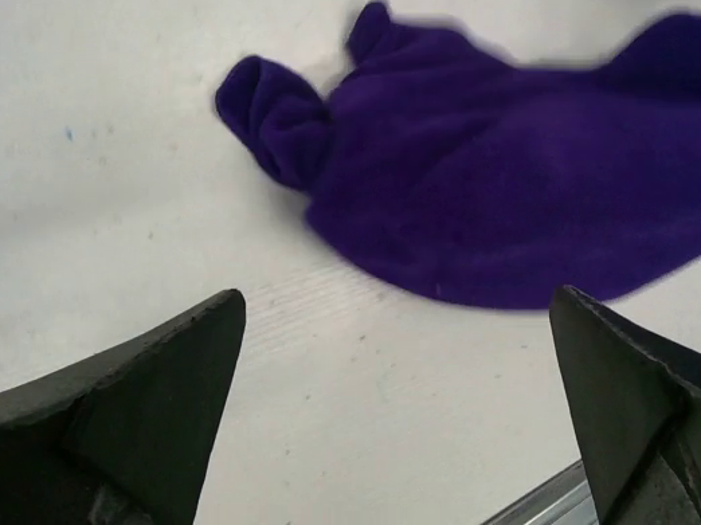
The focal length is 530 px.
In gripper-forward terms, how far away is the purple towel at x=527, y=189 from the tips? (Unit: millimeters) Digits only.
148

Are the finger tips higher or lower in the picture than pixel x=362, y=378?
higher

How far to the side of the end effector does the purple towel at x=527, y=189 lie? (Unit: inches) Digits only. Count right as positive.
2.8

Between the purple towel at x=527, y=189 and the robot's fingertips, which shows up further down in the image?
the robot's fingertips

